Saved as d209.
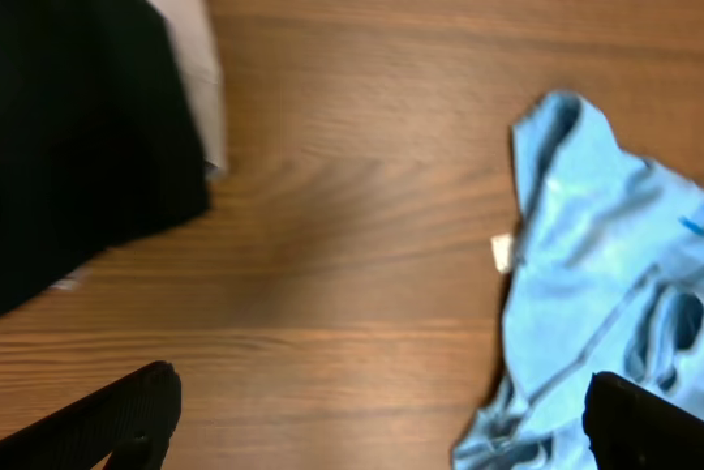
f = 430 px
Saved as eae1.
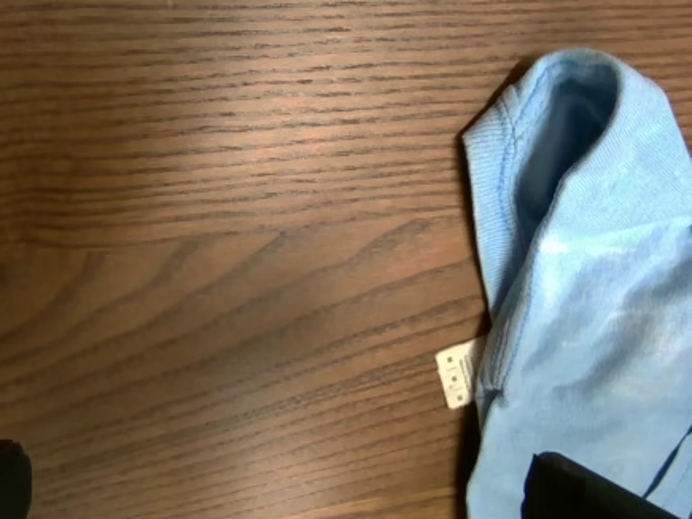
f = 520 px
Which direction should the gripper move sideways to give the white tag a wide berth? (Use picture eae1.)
left
